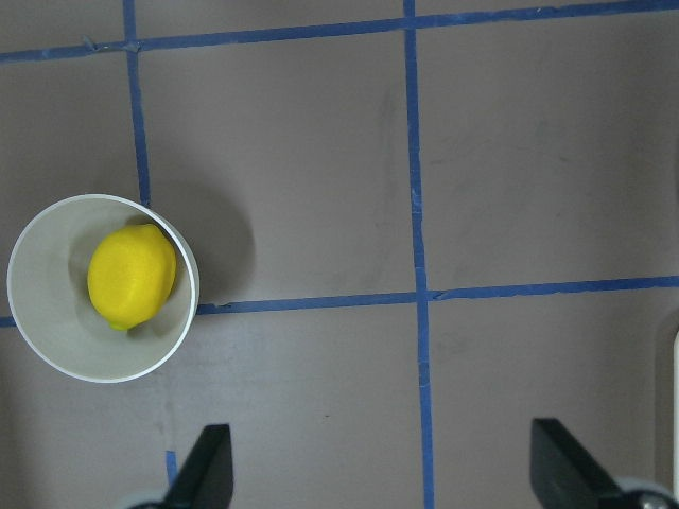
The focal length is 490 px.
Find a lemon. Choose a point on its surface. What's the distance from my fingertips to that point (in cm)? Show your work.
Where the fingertips would meet: at (377, 432), depth ≈ 16.0 cm
Lemon: at (132, 275), depth ≈ 40.2 cm
Ahead = object depth - fingertip depth = 40.2 - 16.0 = 24.2 cm
Right of the fingertips ≈ -18.2 cm
Down from the fingertips ≈ -4.1 cm
Total distance = √(ahead² + right² + down²) = √(24.2² + (-18.2)² + (-4.1)²) = 30.6 cm
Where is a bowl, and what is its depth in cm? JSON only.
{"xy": [64, 344], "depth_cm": 41.3}
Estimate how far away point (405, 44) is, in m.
0.43
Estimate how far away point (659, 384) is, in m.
0.46
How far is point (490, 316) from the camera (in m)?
0.45
